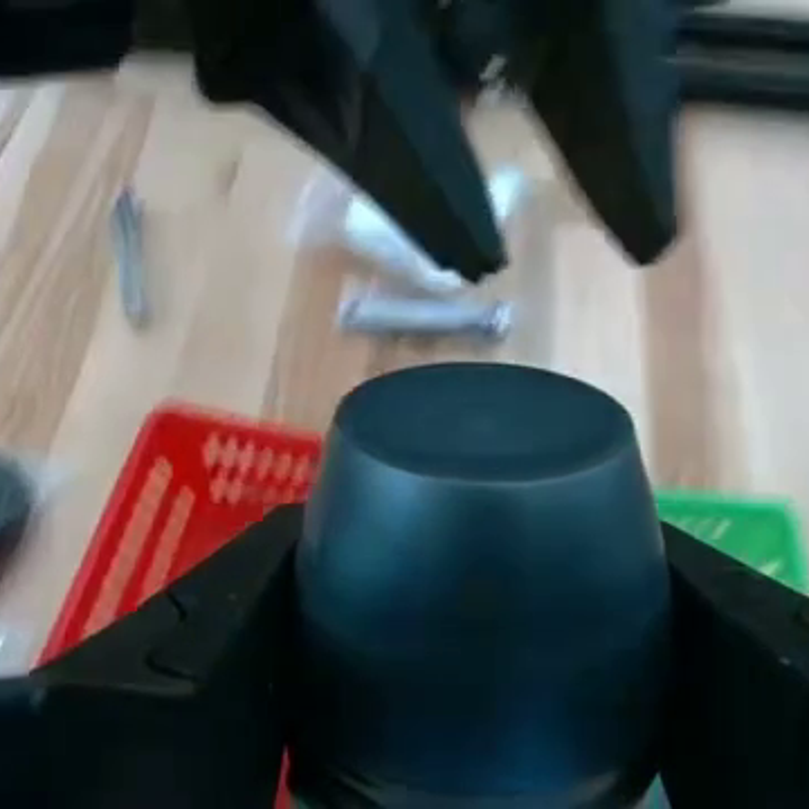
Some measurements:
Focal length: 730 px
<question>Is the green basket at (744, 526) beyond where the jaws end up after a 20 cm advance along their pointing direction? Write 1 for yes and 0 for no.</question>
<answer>0</answer>
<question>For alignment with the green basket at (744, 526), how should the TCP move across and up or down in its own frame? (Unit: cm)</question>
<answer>right 11.4 / down 7.3</answer>
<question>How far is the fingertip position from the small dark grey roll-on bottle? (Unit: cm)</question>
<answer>4.2</answer>
